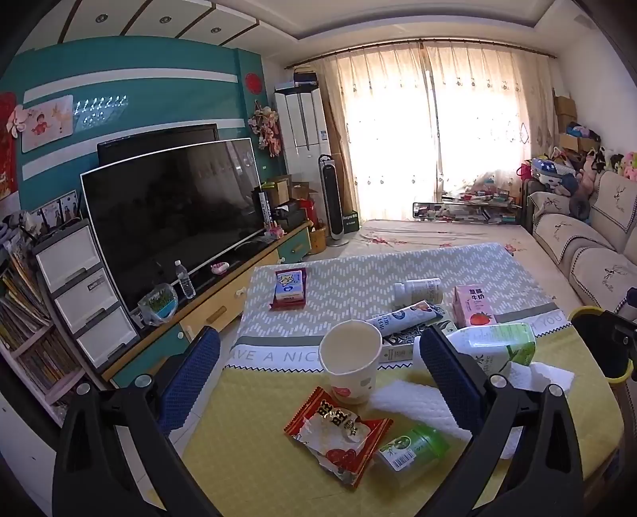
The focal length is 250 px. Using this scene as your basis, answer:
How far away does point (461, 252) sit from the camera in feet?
1.648

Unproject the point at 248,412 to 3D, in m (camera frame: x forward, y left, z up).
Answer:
(0.260, 0.086, -0.191)

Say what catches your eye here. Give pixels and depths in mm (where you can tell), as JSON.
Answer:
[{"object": "paper cup", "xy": [350, 364]}, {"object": "red snack wrapper", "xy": [339, 434], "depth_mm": 212}]

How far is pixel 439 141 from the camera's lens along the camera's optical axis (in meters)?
2.260

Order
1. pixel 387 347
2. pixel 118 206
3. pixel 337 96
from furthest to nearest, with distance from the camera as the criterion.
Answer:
pixel 337 96
pixel 118 206
pixel 387 347

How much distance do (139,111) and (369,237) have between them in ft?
7.262

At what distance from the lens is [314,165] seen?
2.461 m

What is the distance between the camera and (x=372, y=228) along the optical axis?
8.049 ft

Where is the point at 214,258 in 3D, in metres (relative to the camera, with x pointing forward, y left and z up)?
(1.683, 0.744, 0.028)

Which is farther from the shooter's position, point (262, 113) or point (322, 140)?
point (322, 140)

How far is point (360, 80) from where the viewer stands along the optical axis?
227.3 cm

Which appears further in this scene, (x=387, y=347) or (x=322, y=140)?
(x=322, y=140)

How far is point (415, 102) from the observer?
7.109ft

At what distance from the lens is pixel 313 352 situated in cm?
34.9

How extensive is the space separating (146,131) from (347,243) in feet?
6.610

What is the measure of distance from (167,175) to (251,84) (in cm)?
155.0

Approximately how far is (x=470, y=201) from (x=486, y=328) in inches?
99.90

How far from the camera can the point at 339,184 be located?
2715mm
